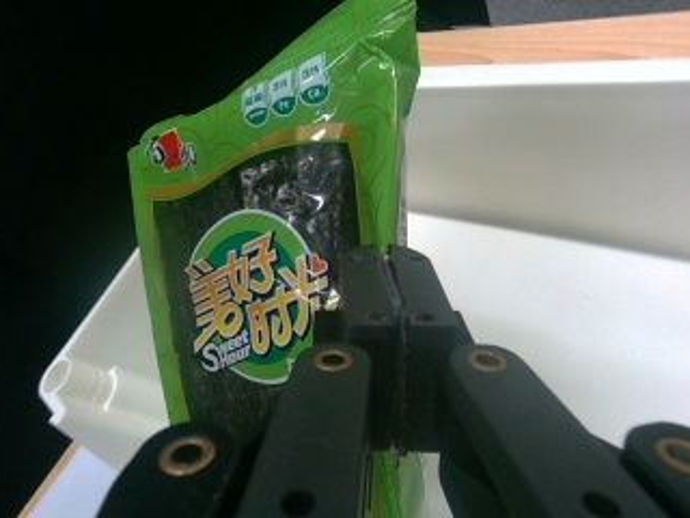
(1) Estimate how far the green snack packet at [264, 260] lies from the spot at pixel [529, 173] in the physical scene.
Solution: 12.6 centimeters
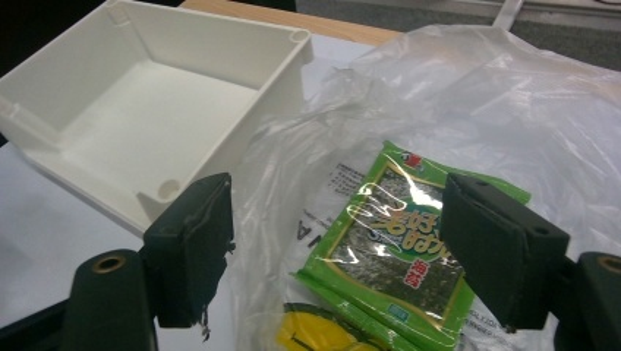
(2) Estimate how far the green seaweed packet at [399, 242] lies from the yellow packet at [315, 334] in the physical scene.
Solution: 8.6 centimeters
